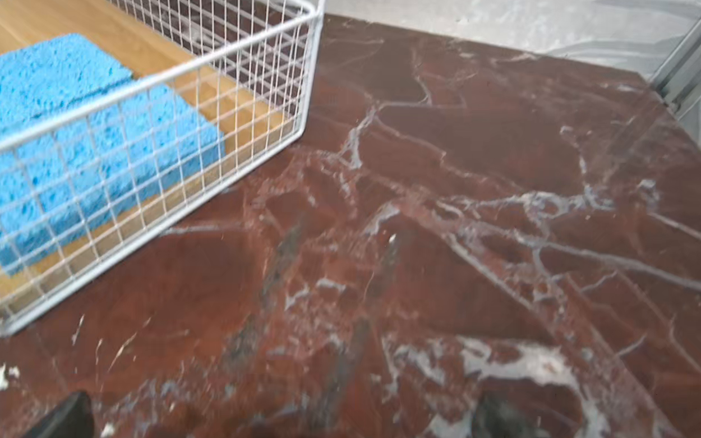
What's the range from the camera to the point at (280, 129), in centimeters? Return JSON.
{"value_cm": 24.9}
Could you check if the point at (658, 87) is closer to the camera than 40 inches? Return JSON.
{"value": true}
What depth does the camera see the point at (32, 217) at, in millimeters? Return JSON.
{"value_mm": 144}
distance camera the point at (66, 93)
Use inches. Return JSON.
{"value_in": 7.8}
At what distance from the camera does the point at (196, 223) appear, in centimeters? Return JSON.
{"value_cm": 19.9}
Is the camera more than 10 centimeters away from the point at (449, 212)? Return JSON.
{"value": true}
